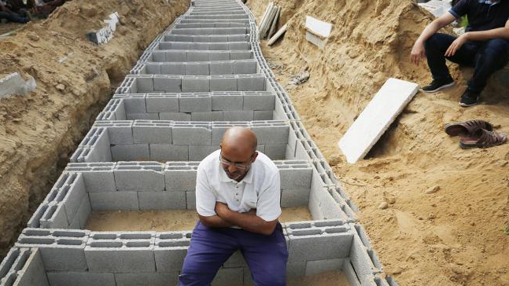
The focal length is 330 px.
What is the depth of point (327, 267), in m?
2.721
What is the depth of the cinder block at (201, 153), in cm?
420.3
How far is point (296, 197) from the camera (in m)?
3.578
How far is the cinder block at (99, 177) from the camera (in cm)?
335.2
